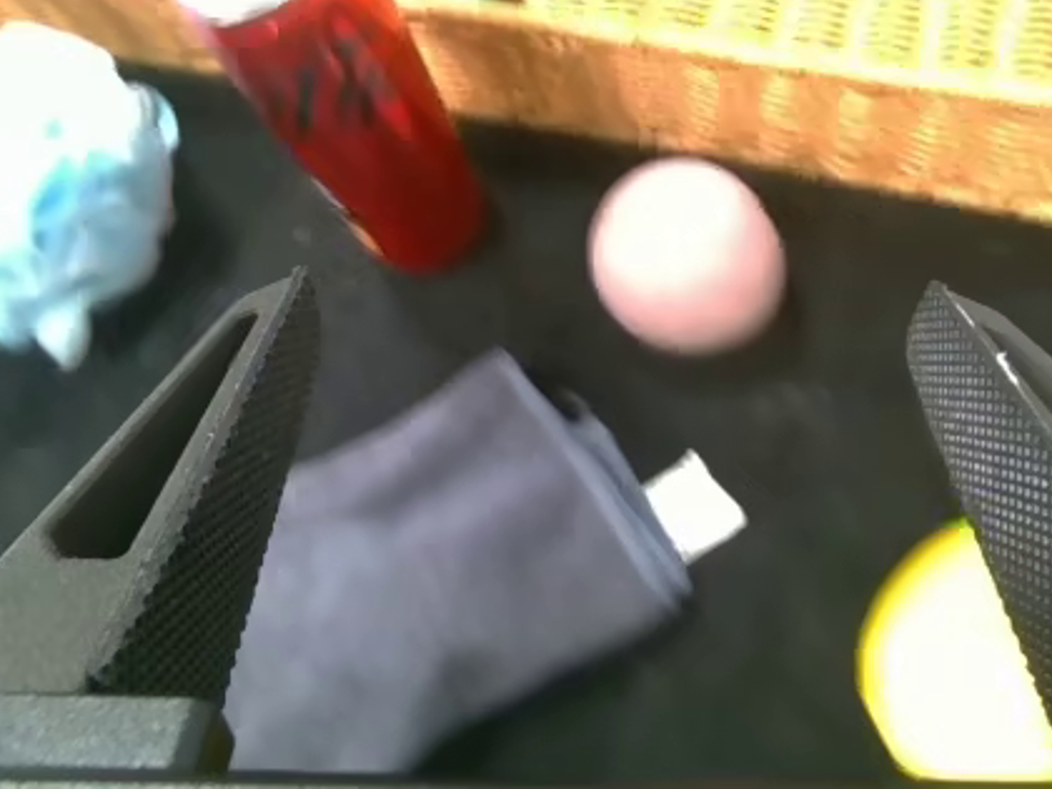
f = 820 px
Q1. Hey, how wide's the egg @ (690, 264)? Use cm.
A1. around 6.6cm

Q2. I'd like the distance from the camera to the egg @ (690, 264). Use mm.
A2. around 268mm

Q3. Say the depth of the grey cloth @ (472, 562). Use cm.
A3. around 26.7cm

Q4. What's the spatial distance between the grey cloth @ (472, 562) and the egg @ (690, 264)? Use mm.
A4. around 121mm

